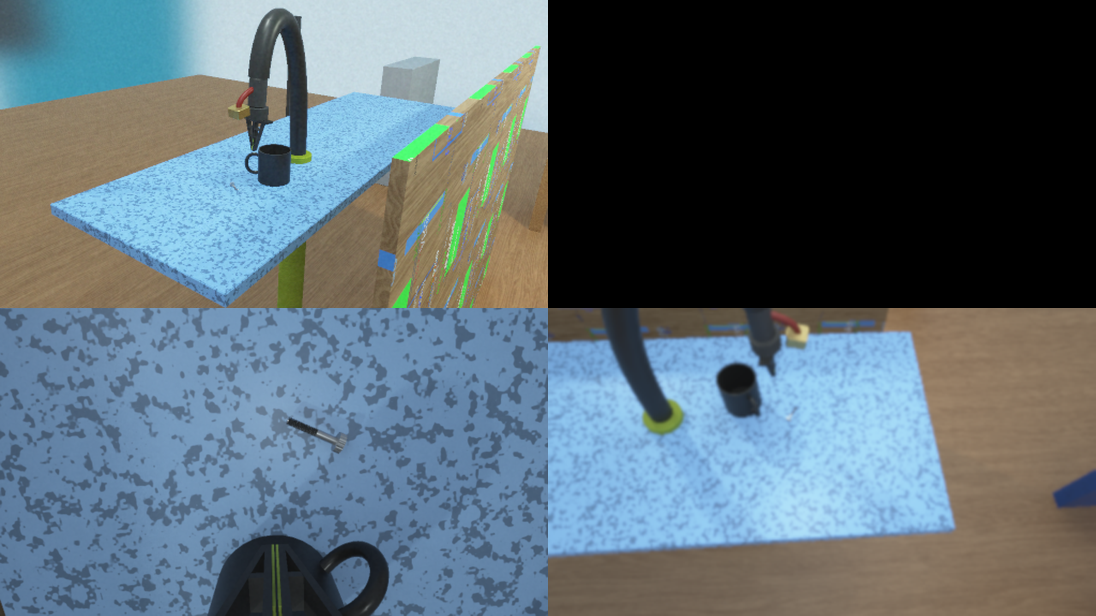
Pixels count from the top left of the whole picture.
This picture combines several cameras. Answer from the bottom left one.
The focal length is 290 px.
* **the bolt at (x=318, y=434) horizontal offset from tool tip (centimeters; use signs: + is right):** 3.1
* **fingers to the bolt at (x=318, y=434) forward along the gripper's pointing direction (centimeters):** 10.0
